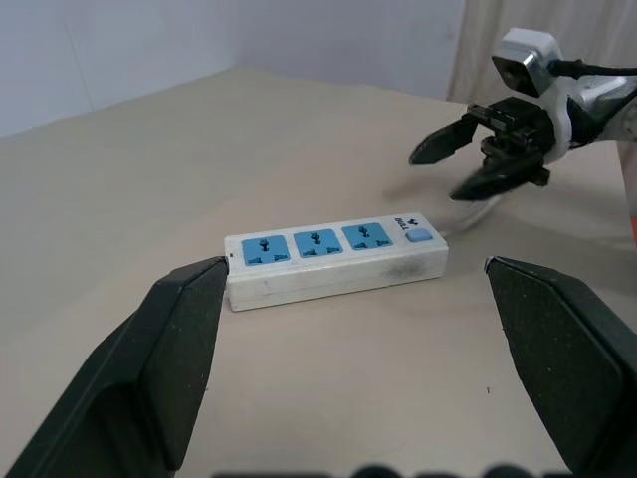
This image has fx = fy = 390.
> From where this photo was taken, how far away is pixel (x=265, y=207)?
The image puts pixel (x=265, y=207) at a depth of 41.0 cm.
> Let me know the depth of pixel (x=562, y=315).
Along the camera's viewing axis, pixel (x=562, y=315) is 7.1 cm out.
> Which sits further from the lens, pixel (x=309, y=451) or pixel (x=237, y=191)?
In terms of distance to the camera, between pixel (x=237, y=191) and pixel (x=309, y=451) the larger belongs to pixel (x=237, y=191).
